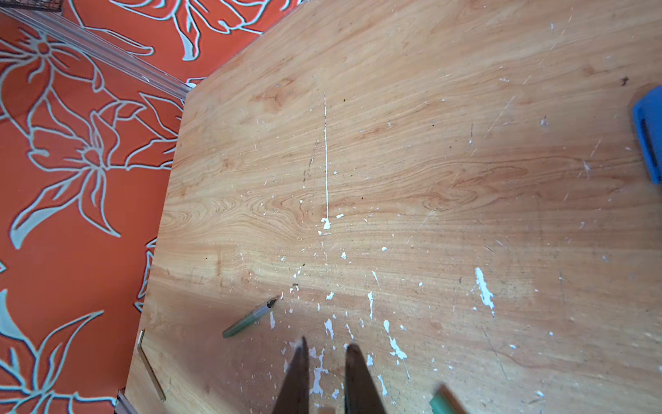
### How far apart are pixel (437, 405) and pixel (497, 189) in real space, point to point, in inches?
6.4

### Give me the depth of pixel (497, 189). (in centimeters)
22.5

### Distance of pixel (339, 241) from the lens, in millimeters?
319

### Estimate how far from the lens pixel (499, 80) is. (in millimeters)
240

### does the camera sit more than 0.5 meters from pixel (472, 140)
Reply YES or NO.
NO

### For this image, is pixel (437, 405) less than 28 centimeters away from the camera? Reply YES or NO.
YES

